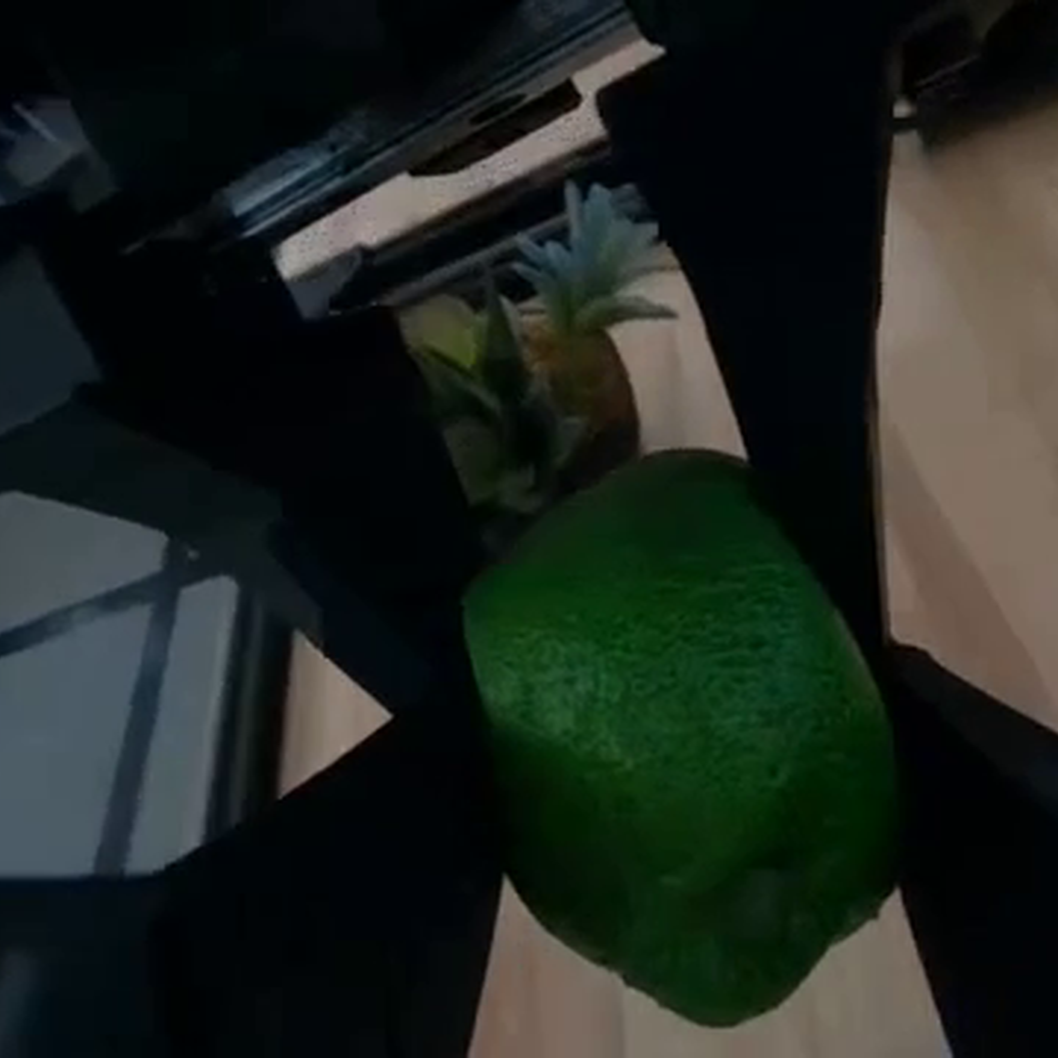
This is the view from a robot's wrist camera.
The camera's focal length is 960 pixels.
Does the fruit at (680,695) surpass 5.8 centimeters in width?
No

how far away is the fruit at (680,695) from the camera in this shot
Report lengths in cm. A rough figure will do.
8 centimeters

